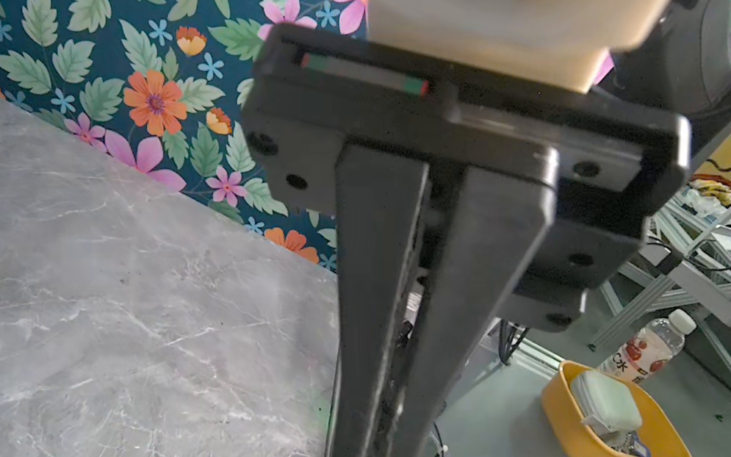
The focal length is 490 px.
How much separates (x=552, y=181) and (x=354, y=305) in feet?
0.16

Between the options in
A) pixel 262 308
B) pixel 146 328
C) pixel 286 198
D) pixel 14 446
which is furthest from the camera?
pixel 262 308

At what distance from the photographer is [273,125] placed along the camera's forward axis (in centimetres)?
11.7

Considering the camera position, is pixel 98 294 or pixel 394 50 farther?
pixel 98 294

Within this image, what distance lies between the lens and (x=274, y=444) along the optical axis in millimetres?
488

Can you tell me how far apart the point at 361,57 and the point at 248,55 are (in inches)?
24.20

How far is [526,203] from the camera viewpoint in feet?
0.34

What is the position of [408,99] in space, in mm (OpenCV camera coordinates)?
(9, -26, 113)

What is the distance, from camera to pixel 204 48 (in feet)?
2.25

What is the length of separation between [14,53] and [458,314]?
81.3 cm

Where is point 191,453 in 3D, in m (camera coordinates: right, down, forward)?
(-0.161, 0.195, 0.437)

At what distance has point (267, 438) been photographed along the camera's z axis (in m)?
0.49

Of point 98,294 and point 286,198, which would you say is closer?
point 286,198

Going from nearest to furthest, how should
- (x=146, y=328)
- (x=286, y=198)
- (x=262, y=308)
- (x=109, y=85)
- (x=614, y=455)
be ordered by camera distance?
(x=286, y=198), (x=146, y=328), (x=262, y=308), (x=614, y=455), (x=109, y=85)

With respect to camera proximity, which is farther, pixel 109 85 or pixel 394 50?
pixel 109 85

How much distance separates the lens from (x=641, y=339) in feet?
2.87

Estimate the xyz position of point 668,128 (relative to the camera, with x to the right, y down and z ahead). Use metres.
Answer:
(0.066, -0.020, 0.111)

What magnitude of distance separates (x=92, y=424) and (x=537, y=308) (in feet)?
1.36

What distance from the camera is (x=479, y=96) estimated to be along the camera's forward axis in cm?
11.5

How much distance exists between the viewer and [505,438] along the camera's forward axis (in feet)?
2.20

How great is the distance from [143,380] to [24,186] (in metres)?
0.27

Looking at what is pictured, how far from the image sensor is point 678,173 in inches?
4.38

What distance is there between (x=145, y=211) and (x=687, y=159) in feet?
2.10
